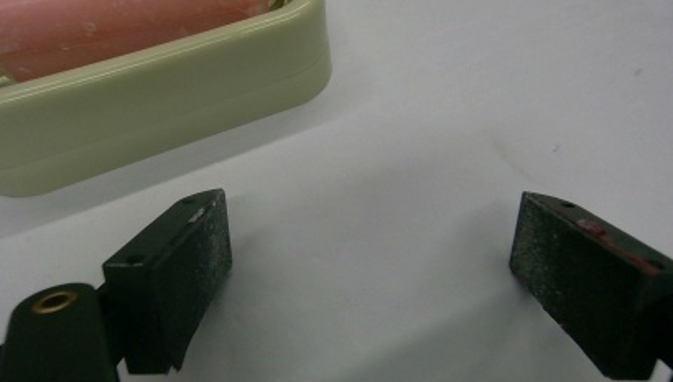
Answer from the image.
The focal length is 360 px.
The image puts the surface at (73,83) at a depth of 91 millimeters.
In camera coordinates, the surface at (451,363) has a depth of 88 millimeters.
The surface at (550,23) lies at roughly 149 millimeters from the camera.
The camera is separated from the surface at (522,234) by 85 millimeters.
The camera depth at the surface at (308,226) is 105 millimeters.
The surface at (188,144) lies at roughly 119 millimeters from the camera.
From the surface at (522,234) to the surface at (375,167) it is 47 millimeters.
